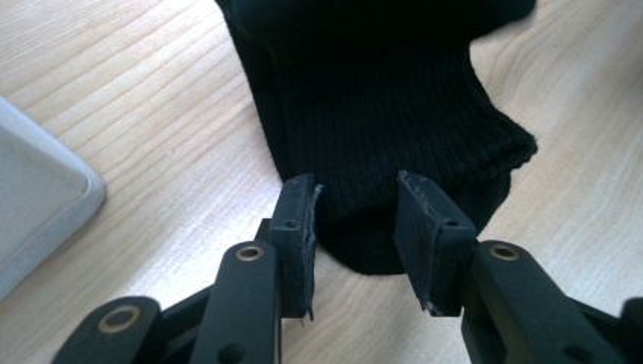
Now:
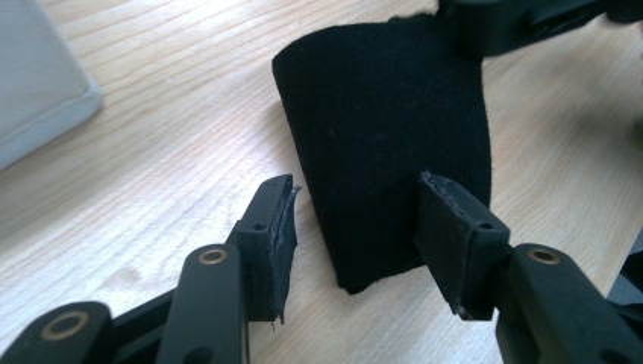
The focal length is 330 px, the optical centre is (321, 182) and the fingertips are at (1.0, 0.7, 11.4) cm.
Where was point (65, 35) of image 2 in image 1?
[65, 125]
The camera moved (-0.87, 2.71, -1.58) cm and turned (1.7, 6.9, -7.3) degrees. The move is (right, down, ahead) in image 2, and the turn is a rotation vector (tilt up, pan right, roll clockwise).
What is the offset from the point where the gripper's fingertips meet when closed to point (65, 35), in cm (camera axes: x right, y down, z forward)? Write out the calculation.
In image 1: (65, 125)
Lens distortion: small
Corrected for the turn = (65, 125) rotated by (-1.7, -6.9, 7.3) degrees = (7, 91)
Parallax in x = 7 - 65 = -58 px
Pixels from centre = 7 - 321 = -314 px
Depth = (focal length × move right - pixels from centre × move ahead) / parallax = (330 × (-0.87) - (-314) × (-1.58)) / (-58) = (-287.1 - 496.12) / (-58) = -783.22 / (-58) = 13.5 cm
Right of the camera ≈ -10.6 cm
Down from the camera ≈ -6.1 cm
From the fingertips = (right, down, depth) - fingertips = (-10.6, -6.1, 13.5) - (1.0, 0.7, 11.4) = (-11.6, -6.8, 2.1) cm
Between the fingers? no
